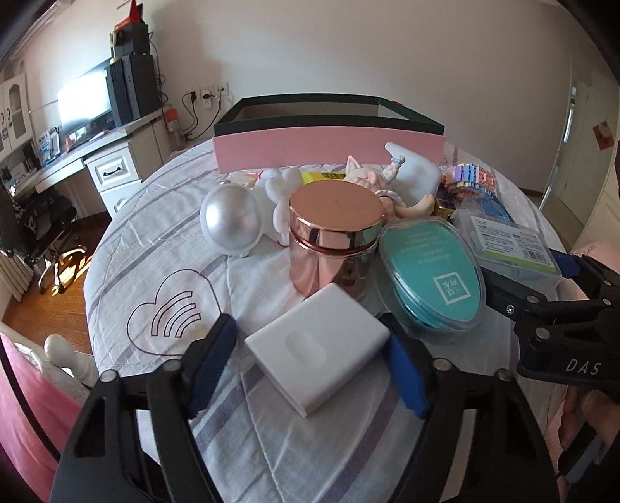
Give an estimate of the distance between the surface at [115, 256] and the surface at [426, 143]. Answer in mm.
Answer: 355 millimeters
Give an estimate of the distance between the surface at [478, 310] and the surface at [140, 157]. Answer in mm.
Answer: 1221 millimeters
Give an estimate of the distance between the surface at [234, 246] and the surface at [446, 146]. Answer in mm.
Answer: 403 millimeters
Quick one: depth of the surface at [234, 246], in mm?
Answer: 147 millimeters
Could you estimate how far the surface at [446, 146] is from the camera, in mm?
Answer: 339 millimeters
